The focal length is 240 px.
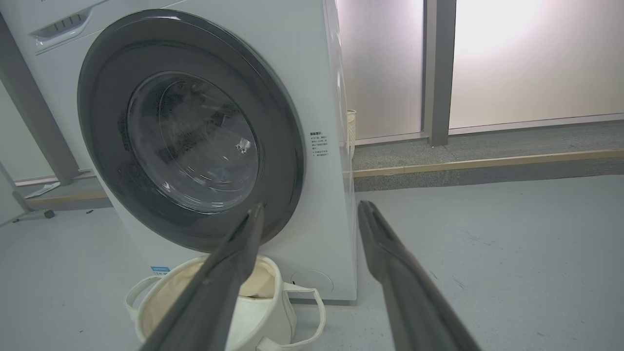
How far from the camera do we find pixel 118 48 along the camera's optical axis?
0.411m

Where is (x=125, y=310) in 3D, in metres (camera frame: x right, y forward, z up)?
(-0.608, 0.770, -0.444)

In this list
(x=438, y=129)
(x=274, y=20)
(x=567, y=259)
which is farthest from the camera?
(x=438, y=129)

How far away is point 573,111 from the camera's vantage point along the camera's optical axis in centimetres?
112.5

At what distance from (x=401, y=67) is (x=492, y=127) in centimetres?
56.5

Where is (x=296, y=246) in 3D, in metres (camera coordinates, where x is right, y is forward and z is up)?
(-0.031, 0.560, -0.166)

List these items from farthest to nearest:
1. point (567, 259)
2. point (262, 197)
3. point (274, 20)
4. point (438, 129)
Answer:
1. point (438, 129)
2. point (567, 259)
3. point (262, 197)
4. point (274, 20)

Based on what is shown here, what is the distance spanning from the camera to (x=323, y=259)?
561mm

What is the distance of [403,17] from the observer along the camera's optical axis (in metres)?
1.098

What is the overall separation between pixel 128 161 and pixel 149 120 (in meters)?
0.114

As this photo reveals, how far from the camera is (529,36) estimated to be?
1.030m

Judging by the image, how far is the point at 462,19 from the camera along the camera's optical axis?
104.4 cm

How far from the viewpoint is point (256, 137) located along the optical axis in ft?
1.497

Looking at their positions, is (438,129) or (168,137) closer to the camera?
(168,137)

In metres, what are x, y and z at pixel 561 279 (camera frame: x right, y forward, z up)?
(0.656, 0.586, -0.268)

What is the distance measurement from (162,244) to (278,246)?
33.6 cm

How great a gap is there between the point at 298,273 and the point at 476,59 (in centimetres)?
125.3

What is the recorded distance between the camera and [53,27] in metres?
0.450

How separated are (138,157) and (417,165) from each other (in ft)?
3.403

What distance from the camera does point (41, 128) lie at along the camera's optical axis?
1760mm

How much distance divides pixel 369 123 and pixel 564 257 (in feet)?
3.153

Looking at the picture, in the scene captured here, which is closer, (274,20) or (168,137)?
(274,20)

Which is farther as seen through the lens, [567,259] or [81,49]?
[567,259]
